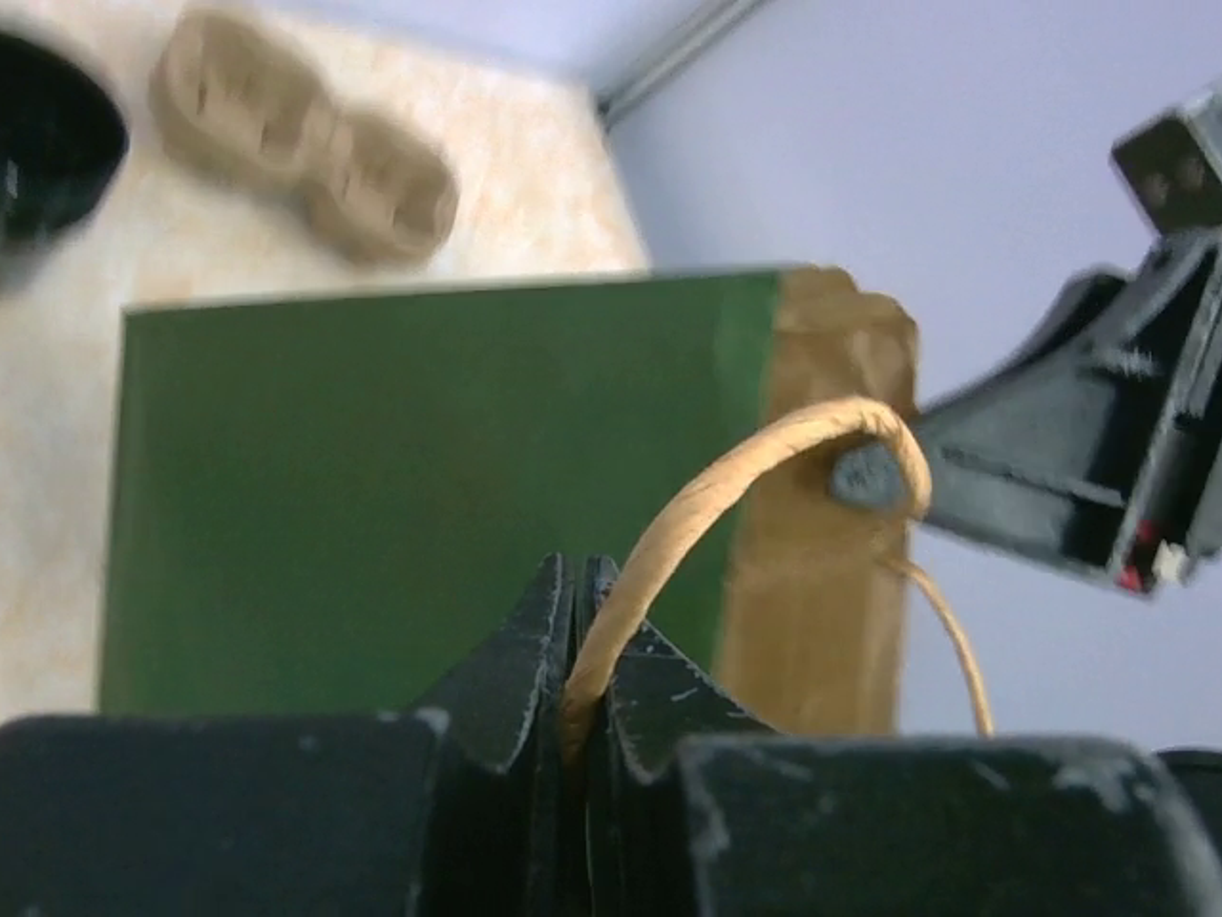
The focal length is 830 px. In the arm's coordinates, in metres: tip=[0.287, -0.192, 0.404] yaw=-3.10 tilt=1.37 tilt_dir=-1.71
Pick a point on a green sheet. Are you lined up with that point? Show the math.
Green sheet: at (386, 444)
Going straight down, the gripper lands at: (56, 734)
Gap right in the image ≈ -0.007 m (measured in the arm's xy plane; from this camera angle, the point appears right of the landing spot)
Gap up in the image ≈ 0.045 m
Image right, in the arm's axes = (cos(yaw), sin(yaw)) = (cos(-3.10), sin(-3.10)) = (-0.999, -0.042)
Image up, in the arm's axes = (-sin(yaw), cos(yaw)) = (0.042, -0.999)
Move = gap right × image right + gap up × image up = -0.007 × (-0.999, -0.042) + 0.045 × (0.042, -0.999) = (0.009, -0.045) m
Goal = tip + move = (0.287, -0.192) + (0.009, -0.045) = (0.296, -0.237) m
Length of the move = √(0.009² + (-0.045)²) = 0.046 m
Lined up (within 0.02 m)? 0.046 ≥ 0.02, so no
